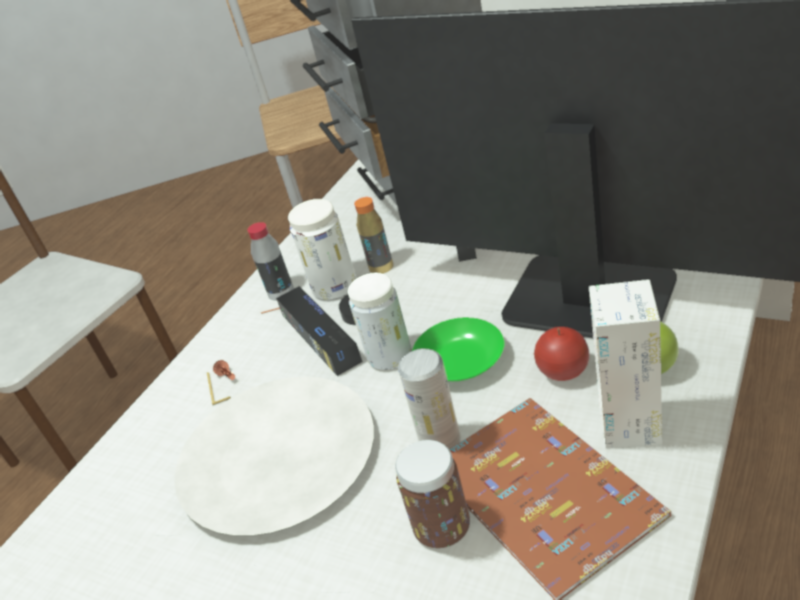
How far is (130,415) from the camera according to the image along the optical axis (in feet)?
3.834

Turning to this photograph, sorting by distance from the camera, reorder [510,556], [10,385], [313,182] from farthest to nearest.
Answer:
1. [313,182]
2. [10,385]
3. [510,556]

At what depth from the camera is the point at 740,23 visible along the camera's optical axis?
83.3cm

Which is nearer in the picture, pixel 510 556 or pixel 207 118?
pixel 510 556

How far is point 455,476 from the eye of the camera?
2.745 ft

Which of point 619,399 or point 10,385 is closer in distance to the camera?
point 619,399

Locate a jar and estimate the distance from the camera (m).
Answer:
[322,249], 1.226 m

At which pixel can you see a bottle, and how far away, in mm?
(269, 261), 1273 mm

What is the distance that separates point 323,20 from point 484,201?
41.4cm

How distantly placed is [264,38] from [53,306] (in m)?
1.177

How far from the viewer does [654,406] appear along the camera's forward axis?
0.892 metres

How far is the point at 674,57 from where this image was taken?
886 mm

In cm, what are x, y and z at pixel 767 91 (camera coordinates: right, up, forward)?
(39.4, 22.4, 86.4)

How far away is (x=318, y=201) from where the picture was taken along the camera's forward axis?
49.04 inches

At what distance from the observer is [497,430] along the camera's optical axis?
38.78 inches

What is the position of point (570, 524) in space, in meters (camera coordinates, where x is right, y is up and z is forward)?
(0.182, -0.239, 0.859)

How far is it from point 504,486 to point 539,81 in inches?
19.04

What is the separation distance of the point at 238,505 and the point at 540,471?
14.43 inches

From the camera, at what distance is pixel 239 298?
134.9 centimetres
